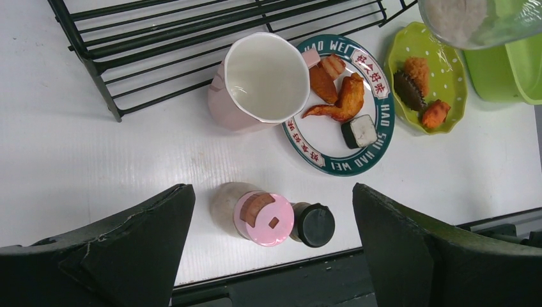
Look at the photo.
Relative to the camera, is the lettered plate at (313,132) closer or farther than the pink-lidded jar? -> Farther
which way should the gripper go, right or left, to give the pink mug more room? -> Right
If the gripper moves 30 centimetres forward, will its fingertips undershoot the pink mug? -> No
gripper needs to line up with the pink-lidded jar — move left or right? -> Left
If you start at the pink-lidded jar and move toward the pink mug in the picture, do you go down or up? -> Up
